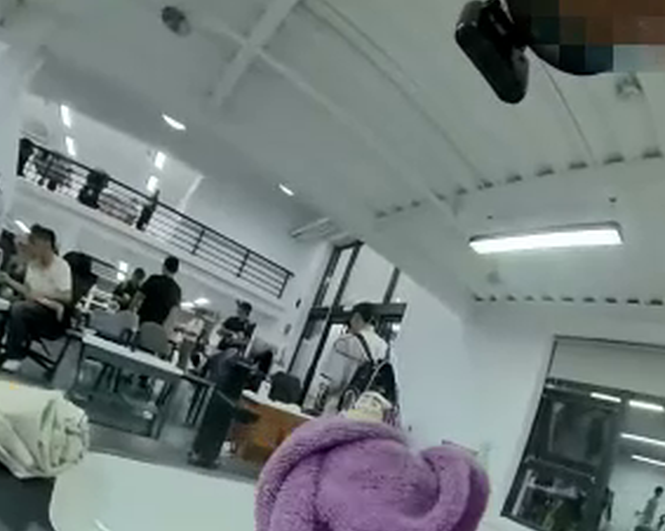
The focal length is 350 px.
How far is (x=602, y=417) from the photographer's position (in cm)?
307.3

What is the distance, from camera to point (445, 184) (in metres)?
3.09

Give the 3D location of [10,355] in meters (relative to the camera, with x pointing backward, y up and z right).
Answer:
(-2.140, -0.523, -2.540)

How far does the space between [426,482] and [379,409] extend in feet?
2.14

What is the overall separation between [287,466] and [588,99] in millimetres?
2515

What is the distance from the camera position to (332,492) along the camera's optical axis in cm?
8.5

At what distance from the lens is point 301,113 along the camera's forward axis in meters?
2.92

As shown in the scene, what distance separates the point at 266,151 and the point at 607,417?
435.0cm

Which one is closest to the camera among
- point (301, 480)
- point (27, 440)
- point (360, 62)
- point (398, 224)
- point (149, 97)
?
point (301, 480)

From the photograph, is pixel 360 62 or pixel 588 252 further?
pixel 588 252

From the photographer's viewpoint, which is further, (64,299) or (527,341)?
(527,341)

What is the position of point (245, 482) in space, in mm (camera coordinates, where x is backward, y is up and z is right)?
(-468, -332, -138)

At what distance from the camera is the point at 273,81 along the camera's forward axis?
2668 millimetres

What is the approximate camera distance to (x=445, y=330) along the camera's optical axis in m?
4.87

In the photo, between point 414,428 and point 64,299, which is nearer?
point 64,299

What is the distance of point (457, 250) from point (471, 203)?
2.947 ft

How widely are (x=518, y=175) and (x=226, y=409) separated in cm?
279.3

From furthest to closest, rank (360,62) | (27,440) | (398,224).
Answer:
(398,224) → (360,62) → (27,440)

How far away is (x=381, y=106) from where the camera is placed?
259.7 centimetres

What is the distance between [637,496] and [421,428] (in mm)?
2731

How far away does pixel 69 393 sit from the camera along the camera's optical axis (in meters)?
2.15

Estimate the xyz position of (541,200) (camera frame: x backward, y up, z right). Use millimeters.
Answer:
(-2644, 569, 1590)

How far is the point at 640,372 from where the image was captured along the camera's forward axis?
9.840 feet
